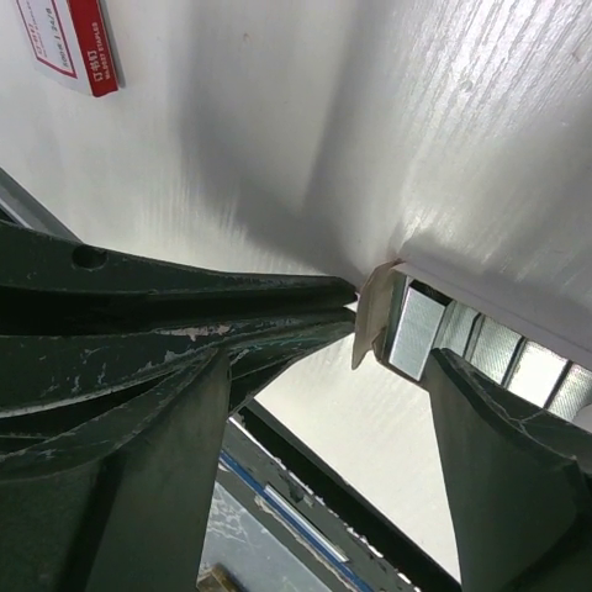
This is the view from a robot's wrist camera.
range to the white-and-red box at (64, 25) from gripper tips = 14.1 cm
